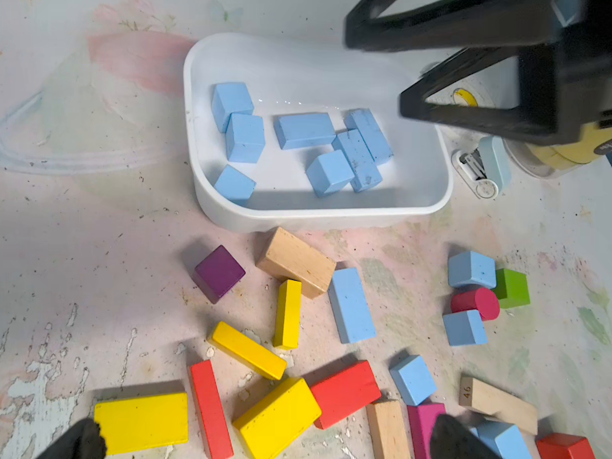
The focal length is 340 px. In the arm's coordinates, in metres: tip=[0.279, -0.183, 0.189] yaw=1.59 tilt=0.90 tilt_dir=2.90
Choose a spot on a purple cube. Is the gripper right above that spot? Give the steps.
Purple cube: at (216, 275)
Spot straight below the gripper: (195, 394)
Gap right in the image ≈ 0.009 m
Gap up in the image ≈ 0.078 m
Image right, in the arm's axes = (cos(yaw), sin(yaw)) = (cos(1.59), sin(1.59)) = (-0.019, 1.000)
Image up, in the arm's axes = (-sin(yaw), cos(yaw)) = (-1.000, -0.019)
Move = gap right · image right + gap up · image up = 0.009 · (-0.019, 1.000) + 0.078 · (-1.000, -0.019) = (-0.078, 0.008) m
New position = tip + move = (0.279, -0.183) + (-0.078, 0.008) = (0.201, -0.175) m
Length of the move = √((-0.078)² + 0.008²) = 0.078 m
Lined up (within 0.02 m)? 0.078 ≥ 0.02, so no
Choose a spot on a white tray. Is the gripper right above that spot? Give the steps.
White tray: at (299, 77)
Spot straight below the gripper: (195, 394)
Gap right in the image ≈ 0.085 m
Gap up in the image ≈ 0.280 m
Image right, in the arm's axes = (cos(yaw), sin(yaw)) = (cos(1.59), sin(1.59)) = (-0.019, 1.000)
Image up, in the arm's axes = (-sin(yaw), cos(yaw)) = (-1.000, -0.019)
Move = gap right · image right + gap up · image up = 0.085 · (-0.019, 1.000) + 0.280 · (-1.000, -0.019) = (-0.282, 0.080) m
New position = tip + move = (0.279, -0.183) + (-0.282, 0.080) = (-0.003, -0.103) m
Length of the move = √((-0.282)² + 0.080²) = 0.293 m
Lined up (within 0.02 m)? 0.293 ≥ 0.02, so no
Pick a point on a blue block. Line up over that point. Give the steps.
Blue block: at (347, 294)
Spot straight below the gripper: (195, 394)
Gap right in the image ≈ 0.129 m
Gap up in the image ≈ 0.074 m
Image right, in the arm's axes = (cos(yaw), sin(yaw)) = (cos(1.59), sin(1.59)) = (-0.019, 1.000)
Image up, in the arm's axes = (-sin(yaw), cos(yaw)) = (-1.000, -0.019)
Move = gap right · image right + gap up · image up = 0.129 · (-0.019, 1.000) + 0.074 · (-1.000, -0.019) = (-0.076, 0.128) m
New position = tip + move = (0.279, -0.183) + (-0.076, 0.128) = (0.203, -0.055) m
Length of the move = √((-0.076)² + 0.128²) = 0.149 m
Lined up already (within 0.02 m)? 0.149 ≥ 0.02, so no
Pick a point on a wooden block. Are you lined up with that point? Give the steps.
Wooden block: at (290, 259)
Spot straight below the gripper: (195, 394)
Gap right in the image ≈ 0.070 m
Gap up in the image ≈ 0.095 m
Image right, in the arm's axes = (cos(yaw), sin(yaw)) = (cos(1.59), sin(1.59)) = (-0.019, 1.000)
Image up, in the arm's axes = (-sin(yaw), cos(yaw)) = (-1.000, -0.019)
Move = gap right · image right + gap up · image up = 0.070 · (-0.019, 1.000) + 0.095 · (-1.000, -0.019) = (-0.096, 0.068) m
New position = tip + move = (0.279, -0.183) + (-0.096, 0.068) = (0.183, -0.115) m
Length of the move = √((-0.096)² + 0.068²) = 0.118 m
Lined up (within 0.02 m)? 0.118 ≥ 0.02, so no
